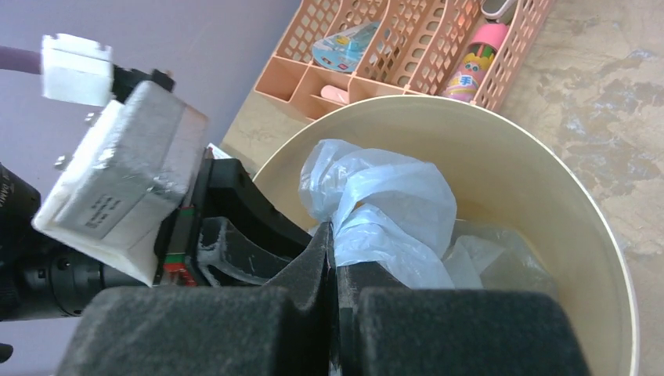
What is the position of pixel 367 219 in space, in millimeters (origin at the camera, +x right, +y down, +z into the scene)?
(10, 9, 118)

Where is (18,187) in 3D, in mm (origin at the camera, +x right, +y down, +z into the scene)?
(-140, -3, 147)

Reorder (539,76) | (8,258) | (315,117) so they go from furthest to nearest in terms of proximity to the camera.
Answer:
(315,117), (539,76), (8,258)

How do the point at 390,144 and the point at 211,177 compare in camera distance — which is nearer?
the point at 211,177

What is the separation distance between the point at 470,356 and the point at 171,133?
116 millimetres

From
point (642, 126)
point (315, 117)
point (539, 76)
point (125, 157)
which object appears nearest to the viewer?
point (125, 157)

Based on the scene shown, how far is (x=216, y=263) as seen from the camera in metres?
0.139

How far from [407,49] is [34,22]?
19.45 inches

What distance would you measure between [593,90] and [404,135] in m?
0.297

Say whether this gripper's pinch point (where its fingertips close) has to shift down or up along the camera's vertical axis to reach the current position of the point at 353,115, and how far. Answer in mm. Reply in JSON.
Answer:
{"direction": "up", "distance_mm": 68}

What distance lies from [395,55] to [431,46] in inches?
4.22

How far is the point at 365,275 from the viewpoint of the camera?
86mm

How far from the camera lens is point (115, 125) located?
0.332 feet

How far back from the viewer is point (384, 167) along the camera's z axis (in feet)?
0.453

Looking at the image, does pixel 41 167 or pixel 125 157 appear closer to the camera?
pixel 125 157

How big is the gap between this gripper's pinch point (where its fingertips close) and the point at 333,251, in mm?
44

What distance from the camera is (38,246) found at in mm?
160

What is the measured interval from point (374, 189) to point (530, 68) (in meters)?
0.403

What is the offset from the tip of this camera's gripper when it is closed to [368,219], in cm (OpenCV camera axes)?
(1.2, -0.6, -3.1)

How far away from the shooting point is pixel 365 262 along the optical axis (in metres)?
0.097

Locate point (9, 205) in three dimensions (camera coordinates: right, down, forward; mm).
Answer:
(-138, 5, 141)

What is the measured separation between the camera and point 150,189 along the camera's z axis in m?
0.110

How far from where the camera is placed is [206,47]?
60.0cm

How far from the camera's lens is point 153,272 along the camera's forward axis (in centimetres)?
13.7

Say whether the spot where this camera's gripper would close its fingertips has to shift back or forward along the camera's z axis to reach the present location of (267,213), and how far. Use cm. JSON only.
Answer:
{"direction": "forward", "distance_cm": 3.5}

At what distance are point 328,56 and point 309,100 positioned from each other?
0.238ft

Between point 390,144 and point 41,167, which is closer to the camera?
point 390,144
